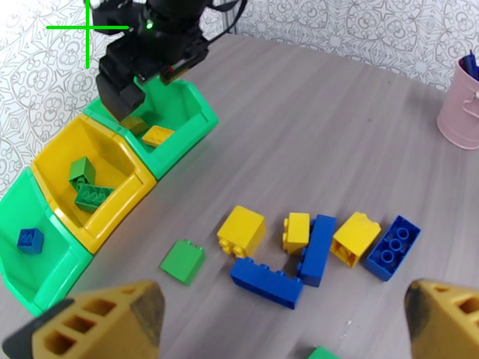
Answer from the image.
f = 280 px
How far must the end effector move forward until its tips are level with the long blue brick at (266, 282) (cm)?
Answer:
9.5 cm along the approach axis.
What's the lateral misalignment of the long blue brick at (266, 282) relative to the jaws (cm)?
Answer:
1.1 cm left, roughly.
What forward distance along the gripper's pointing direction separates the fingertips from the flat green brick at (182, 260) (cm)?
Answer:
About 12.5 cm along the axis.
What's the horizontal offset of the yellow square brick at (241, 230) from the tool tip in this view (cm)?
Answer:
It comes to 3.6 cm left.
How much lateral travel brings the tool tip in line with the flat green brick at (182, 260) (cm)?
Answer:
Probably 9.7 cm left.
